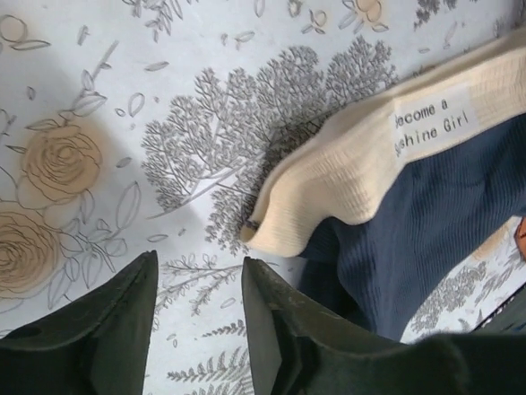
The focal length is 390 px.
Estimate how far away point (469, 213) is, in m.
0.22
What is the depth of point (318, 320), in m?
0.08
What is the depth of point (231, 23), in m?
0.14
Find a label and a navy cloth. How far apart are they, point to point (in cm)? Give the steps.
Label: pixel (432, 120), depth: about 19.3 cm
Navy cloth: pixel (382, 260), depth: about 18.0 cm
Difference across the image: about 7.6 cm
Depth difference = 19.3 - 18.0 = 1.3 cm
Total distance = sqrt(difference across the image^2 + depth difference^2) = sqrt(7.6^2 + 1.3^2) = 7.7 cm
